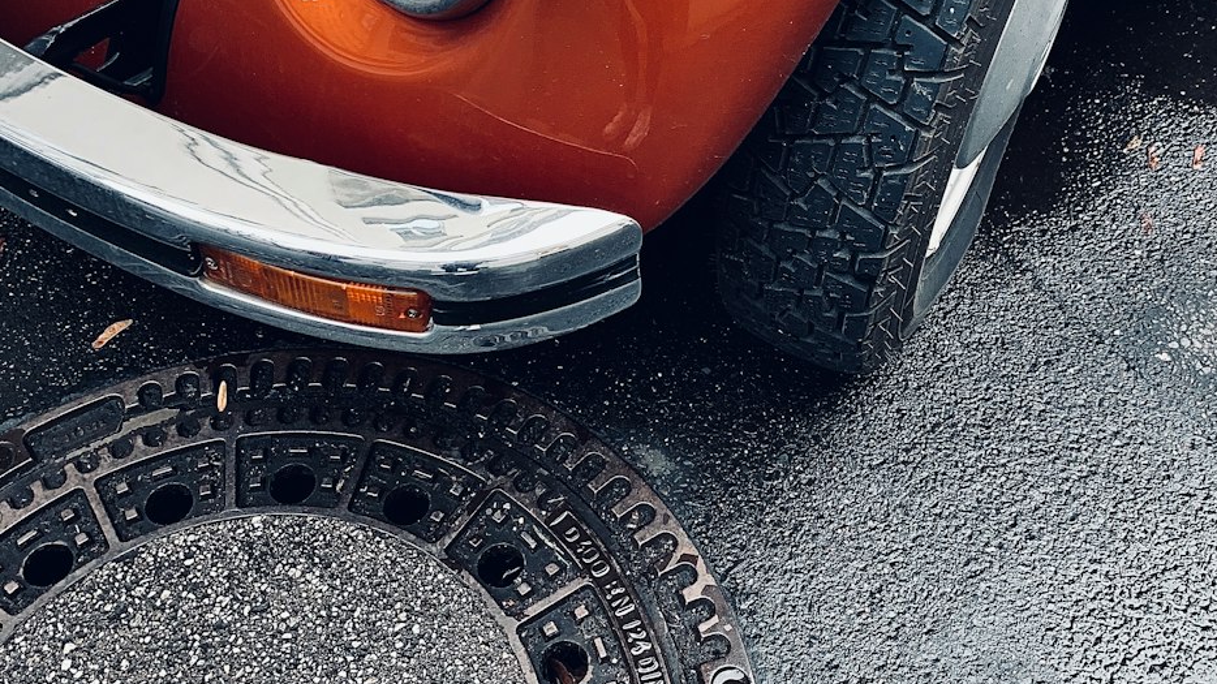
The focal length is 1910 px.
Which is closer to where the photo was taken from, the wheel rim or the amber turn signal lens?
Answer: the amber turn signal lens
Depth difference? point (1129, 108) vs. point (579, 624).
Answer: about 373 millimeters
How far is the black tire from where the picture was taken?
Answer: about 1036 millimeters
Looking at this photo, is point (137, 481) farther from the camera than point (332, 104)? Yes or no?
Answer: yes
